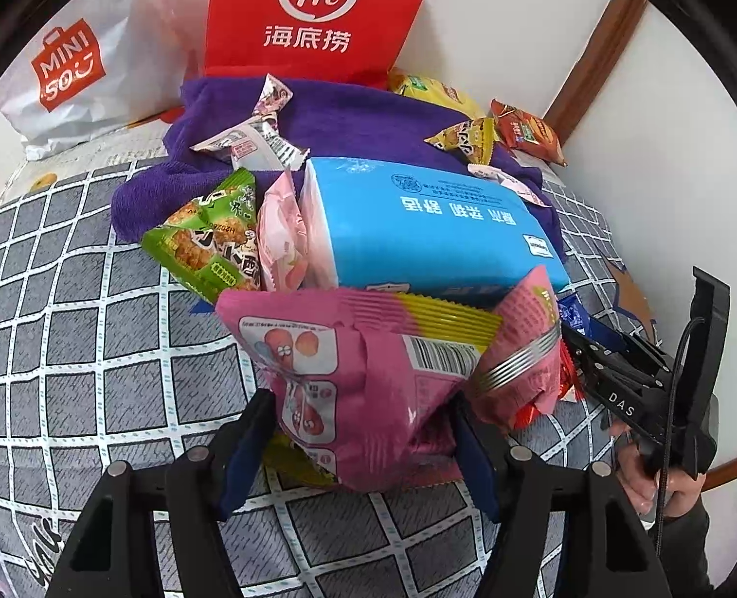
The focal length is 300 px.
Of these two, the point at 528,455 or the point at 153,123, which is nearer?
the point at 528,455

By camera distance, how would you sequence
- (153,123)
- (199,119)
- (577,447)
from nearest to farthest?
(577,447)
(199,119)
(153,123)

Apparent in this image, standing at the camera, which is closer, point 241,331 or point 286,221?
point 241,331

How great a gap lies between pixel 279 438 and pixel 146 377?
74 millimetres

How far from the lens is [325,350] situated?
0.085 m

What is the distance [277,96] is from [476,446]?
12.58 inches

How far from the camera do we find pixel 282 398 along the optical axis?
0.311 ft

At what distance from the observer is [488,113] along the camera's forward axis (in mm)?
495

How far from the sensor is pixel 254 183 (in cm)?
14.5

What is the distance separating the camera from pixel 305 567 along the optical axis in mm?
84

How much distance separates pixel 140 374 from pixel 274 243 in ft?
0.303

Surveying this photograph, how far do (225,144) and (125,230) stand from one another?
0.284ft

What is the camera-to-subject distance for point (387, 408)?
0.084 metres

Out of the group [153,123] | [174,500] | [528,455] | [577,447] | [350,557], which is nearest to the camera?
[174,500]

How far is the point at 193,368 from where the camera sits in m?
0.122

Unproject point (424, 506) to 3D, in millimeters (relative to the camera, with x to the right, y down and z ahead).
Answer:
(27, 96, 114)

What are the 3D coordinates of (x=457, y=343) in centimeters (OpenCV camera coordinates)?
(3.0, 1.5, 9.8)

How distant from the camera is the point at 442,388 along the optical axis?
0.292ft

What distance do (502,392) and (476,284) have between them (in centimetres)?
5.0

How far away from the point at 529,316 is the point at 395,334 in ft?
0.242

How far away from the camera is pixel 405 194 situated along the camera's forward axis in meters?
0.138

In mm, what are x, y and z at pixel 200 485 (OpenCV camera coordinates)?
(-42, 47, 56)

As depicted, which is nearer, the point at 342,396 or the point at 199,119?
the point at 342,396
